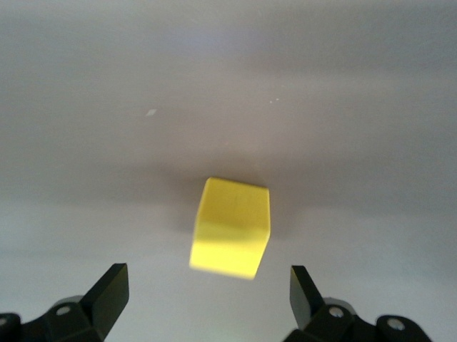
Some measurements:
> Tell me the width of the block in the real world.
A. 2.4 cm
B. 22.7 cm
C. 5.0 cm
D. 10.7 cm
C. 5.0 cm
